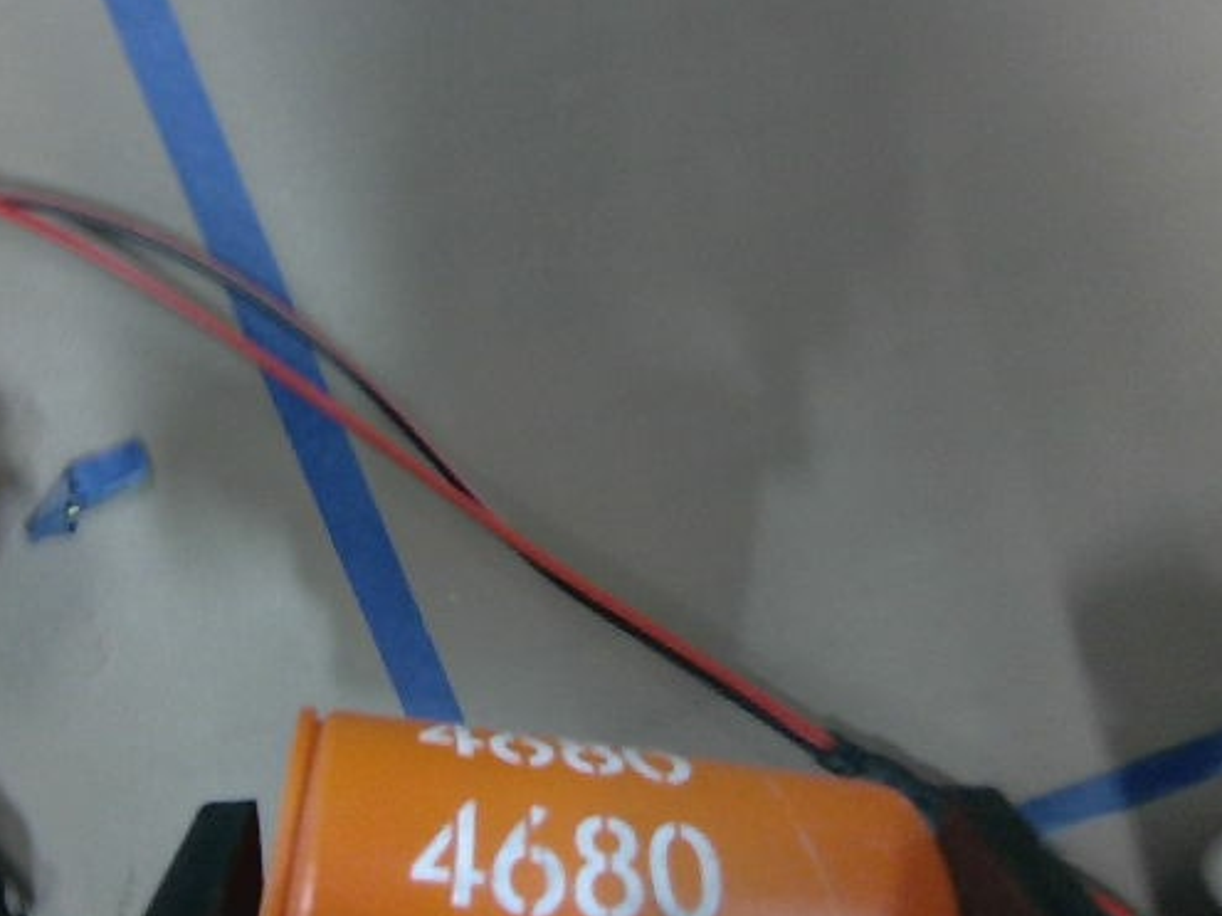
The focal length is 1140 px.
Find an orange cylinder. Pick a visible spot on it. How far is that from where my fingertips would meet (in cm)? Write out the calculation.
Where the fingertips would meet: at (589, 824), depth ≈ 16.0 cm
Orange cylinder: at (457, 865), depth ≈ 12.0 cm
Forward = object depth - fingertip depth = 12.0 - 16.0 = -4.0 cm
Right of the fingertips ≈ -1.7 cm
Down from the fingertips ≈ -1.0 cm
Distance = sqrt(forward^2 + right^2 + down^2) = sqrt((-4.0)^2 + (-1.7)^2 + (-1.0)^2) = 4.5 cm
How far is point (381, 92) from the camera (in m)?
0.196
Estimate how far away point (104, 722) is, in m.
0.214
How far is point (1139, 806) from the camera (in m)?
0.232
